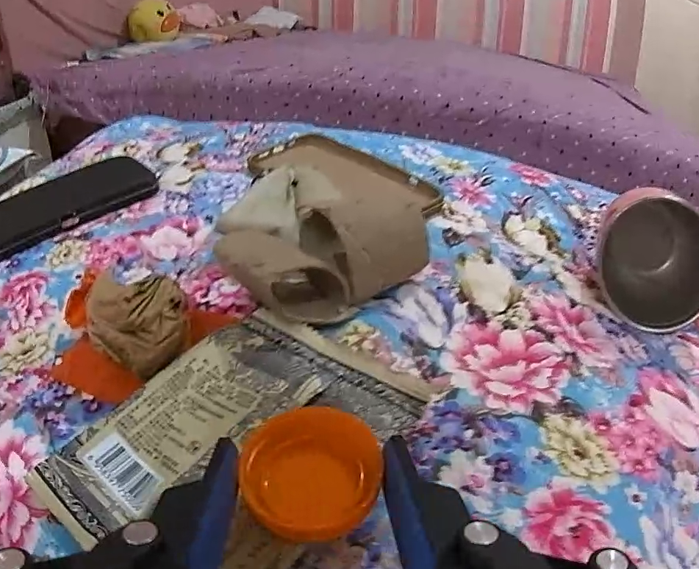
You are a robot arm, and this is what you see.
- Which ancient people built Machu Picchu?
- The Inca
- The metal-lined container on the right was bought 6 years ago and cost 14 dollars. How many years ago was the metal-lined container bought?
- It was bought 6 years ago.
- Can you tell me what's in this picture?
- A gripper holds a small orange bowl over a floral bedspread scattered with crumpled brown items, a flat printed packet, a dark case and a metal-lined container.
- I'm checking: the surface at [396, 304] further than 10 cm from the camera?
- yes
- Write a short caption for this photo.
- A gripper at work on a cluttered, flowery bed.
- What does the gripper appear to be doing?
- It seems to be picking up or moving a small round dish among items on a bed.
